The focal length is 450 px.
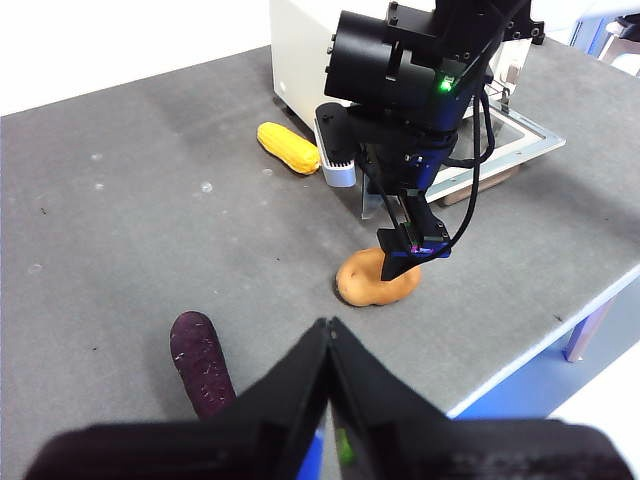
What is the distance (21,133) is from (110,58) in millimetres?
197

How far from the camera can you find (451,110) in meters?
0.34

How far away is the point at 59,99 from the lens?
30.92 inches

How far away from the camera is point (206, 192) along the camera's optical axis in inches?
25.04

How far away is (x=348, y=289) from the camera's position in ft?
1.61

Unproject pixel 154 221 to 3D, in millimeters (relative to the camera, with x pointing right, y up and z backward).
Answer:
(-226, 25, -595)

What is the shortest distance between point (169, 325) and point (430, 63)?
367 mm

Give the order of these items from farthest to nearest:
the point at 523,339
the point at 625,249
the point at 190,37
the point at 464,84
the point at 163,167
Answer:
the point at 190,37
the point at 163,167
the point at 625,249
the point at 523,339
the point at 464,84

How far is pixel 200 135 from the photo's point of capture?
0.73 metres

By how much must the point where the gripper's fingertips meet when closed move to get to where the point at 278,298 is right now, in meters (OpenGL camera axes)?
(-0.057, -0.037, -0.396)

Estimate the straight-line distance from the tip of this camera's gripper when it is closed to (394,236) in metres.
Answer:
0.30

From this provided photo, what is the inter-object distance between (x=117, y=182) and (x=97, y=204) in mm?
48

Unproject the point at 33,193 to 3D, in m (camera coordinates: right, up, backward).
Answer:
(-0.403, 0.065, -0.626)

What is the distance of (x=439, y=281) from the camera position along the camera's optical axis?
0.54 m

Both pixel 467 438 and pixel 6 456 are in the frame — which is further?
pixel 6 456

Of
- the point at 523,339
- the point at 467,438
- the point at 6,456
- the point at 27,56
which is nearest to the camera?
the point at 467,438

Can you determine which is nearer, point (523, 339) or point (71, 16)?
point (523, 339)

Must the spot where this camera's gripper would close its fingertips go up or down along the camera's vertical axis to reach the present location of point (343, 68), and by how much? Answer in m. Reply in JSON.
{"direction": "up", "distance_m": 0.151}

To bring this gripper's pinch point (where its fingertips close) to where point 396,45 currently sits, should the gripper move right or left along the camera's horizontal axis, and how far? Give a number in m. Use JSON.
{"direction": "right", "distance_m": 0.047}

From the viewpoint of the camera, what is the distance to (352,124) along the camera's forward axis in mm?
360

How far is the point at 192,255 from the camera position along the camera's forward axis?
1.831 feet

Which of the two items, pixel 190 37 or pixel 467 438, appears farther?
pixel 190 37

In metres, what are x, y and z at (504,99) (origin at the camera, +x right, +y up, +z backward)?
(0.287, 0.229, -0.739)

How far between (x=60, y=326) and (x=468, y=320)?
0.44 m

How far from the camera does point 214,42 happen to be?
88.8 cm

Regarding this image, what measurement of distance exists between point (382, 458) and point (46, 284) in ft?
1.86

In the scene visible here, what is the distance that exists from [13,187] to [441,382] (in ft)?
2.02
